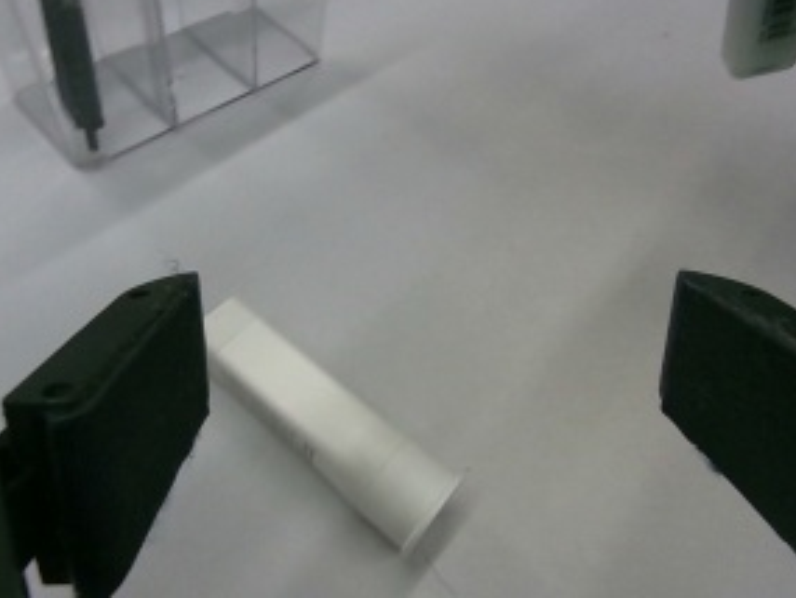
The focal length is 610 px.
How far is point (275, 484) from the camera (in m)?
0.175
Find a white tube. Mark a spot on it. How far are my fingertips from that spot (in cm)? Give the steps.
Where the fingertips would meet: pixel (443, 297), depth ≈ 11.2 cm
White tube: pixel (398, 487), depth ≈ 15.8 cm
Forward = object depth − fingertip depth = 15.8 − 11.2 = 4.6 cm
Right of the fingertips ≈ -0.7 cm
Down from the fingertips ≈ 5.2 cm
Straight-line distance = √(forward² + right² + down²) = √(4.6² + (-0.7)² + 5.2²) = 7.0 cm
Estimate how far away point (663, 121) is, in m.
0.308
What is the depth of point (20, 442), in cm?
6.3
